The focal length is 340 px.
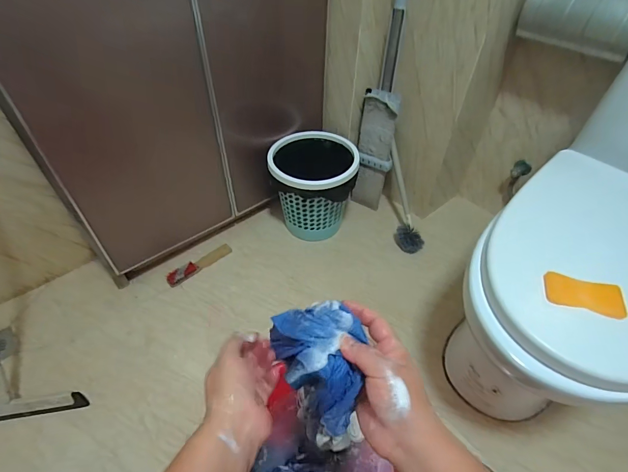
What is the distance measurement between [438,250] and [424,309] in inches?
8.93

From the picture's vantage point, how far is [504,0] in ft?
2.514

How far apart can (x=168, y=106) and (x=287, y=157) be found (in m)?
0.350

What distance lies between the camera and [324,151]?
3.525 feet

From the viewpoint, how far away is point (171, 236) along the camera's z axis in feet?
3.433

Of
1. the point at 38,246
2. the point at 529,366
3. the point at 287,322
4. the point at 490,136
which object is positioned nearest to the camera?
the point at 287,322

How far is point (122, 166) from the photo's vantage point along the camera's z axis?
870 millimetres

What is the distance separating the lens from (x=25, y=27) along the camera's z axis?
24.12 inches

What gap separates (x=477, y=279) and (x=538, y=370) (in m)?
0.151

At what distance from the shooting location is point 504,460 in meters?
0.733

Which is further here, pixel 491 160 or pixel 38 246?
pixel 491 160

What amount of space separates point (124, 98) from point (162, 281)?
51.2 centimetres

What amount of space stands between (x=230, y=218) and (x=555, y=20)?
991mm

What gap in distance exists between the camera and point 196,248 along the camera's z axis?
3.616 feet

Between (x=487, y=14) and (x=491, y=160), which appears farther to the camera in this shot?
(x=491, y=160)

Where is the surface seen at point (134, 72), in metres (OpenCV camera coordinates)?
(-0.433, -0.394, 0.830)

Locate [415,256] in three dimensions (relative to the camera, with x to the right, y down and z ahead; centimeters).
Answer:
(31.9, 6.3, 108.4)

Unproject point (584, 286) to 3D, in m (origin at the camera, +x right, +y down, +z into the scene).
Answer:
(0.395, 0.073, 0.503)

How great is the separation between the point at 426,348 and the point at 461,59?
734 mm

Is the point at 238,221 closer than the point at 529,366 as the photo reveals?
No

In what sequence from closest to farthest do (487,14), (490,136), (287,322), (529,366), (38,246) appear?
(287,322)
(529,366)
(487,14)
(38,246)
(490,136)

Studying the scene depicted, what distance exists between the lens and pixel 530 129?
101.0cm

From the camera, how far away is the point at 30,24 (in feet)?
2.034
